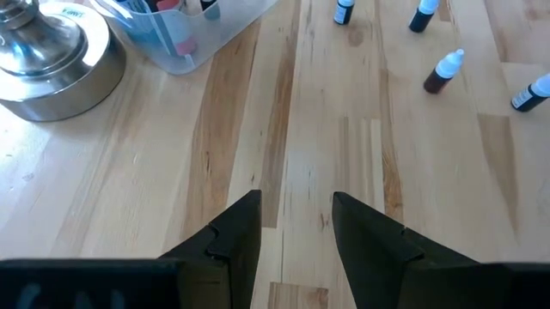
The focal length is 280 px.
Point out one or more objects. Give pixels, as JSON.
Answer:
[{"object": "clear tub", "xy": [185, 39]}]

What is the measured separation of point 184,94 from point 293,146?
0.412ft

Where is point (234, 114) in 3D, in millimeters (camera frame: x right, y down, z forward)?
(-43, -42, 276)

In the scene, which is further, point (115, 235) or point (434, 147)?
point (434, 147)

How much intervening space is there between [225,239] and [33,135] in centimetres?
30.2

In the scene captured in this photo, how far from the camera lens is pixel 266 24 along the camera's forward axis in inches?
12.88

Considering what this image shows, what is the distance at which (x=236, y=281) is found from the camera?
2.53 inches

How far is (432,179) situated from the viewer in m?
0.248

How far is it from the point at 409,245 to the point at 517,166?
0.268 meters

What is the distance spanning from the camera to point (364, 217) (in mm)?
82

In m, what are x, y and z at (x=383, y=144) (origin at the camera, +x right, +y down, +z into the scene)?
(0.101, -0.012, 0.263)

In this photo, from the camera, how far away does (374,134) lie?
0.268m

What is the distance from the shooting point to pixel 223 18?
28.7 centimetres

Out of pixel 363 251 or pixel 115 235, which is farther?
pixel 115 235

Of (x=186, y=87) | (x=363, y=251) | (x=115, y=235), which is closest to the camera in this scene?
(x=363, y=251)

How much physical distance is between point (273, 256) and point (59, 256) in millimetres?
172

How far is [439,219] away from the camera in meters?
0.234

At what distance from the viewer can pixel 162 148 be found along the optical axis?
261 millimetres
